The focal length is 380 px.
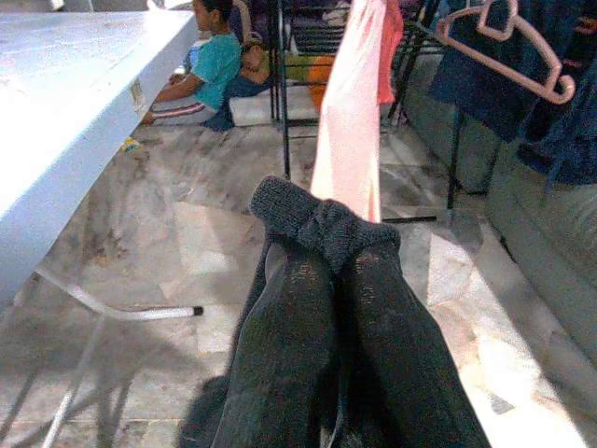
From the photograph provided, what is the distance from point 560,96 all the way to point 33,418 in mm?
1121

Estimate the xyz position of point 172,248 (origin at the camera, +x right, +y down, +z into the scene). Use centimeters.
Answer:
(-39.4, 7.7, 115.1)

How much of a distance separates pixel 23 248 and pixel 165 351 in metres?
0.750

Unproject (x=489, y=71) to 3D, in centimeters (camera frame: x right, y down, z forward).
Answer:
(33.6, -27.3, 68.0)

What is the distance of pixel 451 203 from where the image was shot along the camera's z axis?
4.039 ft

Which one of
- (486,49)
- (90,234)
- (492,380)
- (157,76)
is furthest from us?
(90,234)

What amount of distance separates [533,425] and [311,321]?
954mm

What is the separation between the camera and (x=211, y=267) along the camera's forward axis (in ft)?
3.591

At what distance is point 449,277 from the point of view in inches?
42.36

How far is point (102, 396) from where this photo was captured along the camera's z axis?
0.814 metres

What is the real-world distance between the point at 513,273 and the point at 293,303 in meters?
1.198

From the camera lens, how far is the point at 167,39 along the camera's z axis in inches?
21.13

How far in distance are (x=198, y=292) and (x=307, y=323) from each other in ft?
3.331

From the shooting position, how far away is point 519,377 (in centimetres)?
85.7

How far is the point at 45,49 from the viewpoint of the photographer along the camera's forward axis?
1.599 ft

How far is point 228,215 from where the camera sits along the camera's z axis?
1.276m

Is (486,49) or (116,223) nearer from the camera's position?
(486,49)

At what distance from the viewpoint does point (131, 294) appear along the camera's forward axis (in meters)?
1.016

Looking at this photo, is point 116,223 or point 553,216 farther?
point 116,223

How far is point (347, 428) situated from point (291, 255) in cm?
3.3

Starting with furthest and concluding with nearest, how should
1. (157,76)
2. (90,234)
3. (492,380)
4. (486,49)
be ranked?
(90,234) → (492,380) → (486,49) → (157,76)

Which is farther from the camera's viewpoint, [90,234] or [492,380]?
[90,234]

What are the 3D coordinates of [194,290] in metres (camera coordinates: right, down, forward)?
(-0.291, 0.183, 1.028)
